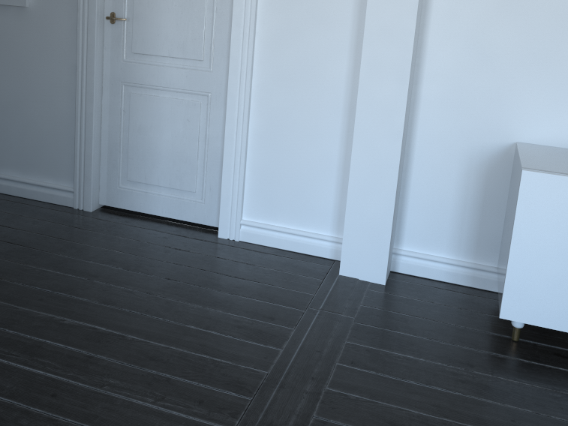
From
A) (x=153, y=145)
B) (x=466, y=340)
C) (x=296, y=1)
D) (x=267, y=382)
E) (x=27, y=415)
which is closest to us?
(x=27, y=415)

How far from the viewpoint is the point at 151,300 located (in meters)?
2.88

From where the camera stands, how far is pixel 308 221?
11.4 ft

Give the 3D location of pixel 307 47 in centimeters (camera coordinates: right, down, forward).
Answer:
(12, -82, 322)

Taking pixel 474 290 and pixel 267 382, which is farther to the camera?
pixel 474 290

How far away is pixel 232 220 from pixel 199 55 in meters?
0.90

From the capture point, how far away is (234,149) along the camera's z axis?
3.46m

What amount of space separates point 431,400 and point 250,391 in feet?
2.03

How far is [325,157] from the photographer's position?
3359 millimetres

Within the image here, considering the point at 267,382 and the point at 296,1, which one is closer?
the point at 267,382

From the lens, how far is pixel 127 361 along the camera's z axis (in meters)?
2.43

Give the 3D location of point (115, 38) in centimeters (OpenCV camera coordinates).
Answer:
(-94, -97, 356)

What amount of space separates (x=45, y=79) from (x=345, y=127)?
1.77 m

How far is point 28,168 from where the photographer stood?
3909 mm

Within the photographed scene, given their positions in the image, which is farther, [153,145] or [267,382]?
[153,145]

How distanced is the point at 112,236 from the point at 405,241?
151 centimetres

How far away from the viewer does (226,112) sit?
3.41m

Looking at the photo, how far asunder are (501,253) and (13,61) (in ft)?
9.34

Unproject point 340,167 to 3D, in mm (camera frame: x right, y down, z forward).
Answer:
(283, -230, 3353)

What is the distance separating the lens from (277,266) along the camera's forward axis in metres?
3.34

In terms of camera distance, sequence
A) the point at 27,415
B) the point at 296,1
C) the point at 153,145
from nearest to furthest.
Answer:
the point at 27,415
the point at 296,1
the point at 153,145

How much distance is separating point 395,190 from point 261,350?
100 centimetres

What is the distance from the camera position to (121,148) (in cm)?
375
